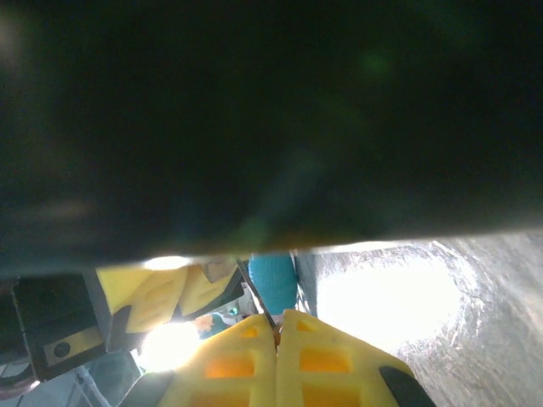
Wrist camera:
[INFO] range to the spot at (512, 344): 6 cm.
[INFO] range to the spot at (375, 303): 13 cm.
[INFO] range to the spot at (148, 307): 11 cm.
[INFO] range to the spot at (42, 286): 14 cm.
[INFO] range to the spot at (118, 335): 12 cm.
